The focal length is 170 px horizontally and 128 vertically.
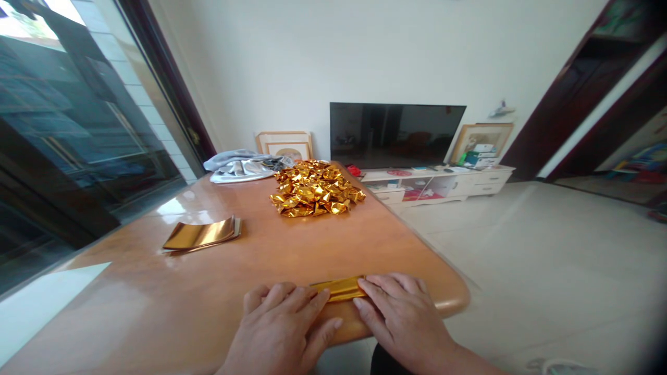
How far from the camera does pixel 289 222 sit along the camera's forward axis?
509 mm

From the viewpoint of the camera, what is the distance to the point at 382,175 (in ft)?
5.449

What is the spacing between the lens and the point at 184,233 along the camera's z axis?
1.348ft

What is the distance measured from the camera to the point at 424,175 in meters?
1.662

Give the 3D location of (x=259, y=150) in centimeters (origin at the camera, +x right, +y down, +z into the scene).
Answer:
(-72.4, -52.6, 158.4)

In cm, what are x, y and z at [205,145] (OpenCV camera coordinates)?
(-97.3, -46.3, 124.7)

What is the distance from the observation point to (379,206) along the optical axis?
0.599 m

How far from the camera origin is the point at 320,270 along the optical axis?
329mm

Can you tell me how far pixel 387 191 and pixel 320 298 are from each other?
1.543m

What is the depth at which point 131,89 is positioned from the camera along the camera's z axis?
98.2cm

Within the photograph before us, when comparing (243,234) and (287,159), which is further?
(287,159)

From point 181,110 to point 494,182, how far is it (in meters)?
3.085

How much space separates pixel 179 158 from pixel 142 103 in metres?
0.481

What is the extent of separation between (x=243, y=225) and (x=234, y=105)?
1591mm

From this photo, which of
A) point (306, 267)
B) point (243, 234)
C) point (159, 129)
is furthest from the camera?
point (159, 129)

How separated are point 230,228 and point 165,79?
1.354 m

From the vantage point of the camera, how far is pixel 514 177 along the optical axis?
211.2 cm

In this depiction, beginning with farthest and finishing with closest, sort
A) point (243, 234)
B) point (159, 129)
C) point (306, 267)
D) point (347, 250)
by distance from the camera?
point (159, 129) > point (243, 234) > point (347, 250) > point (306, 267)

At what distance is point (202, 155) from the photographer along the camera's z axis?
1270mm

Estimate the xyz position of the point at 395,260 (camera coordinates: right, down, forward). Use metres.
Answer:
(0.128, 0.193, 0.355)

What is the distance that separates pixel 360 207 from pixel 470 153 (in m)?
2.097

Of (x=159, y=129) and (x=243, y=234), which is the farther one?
(x=159, y=129)
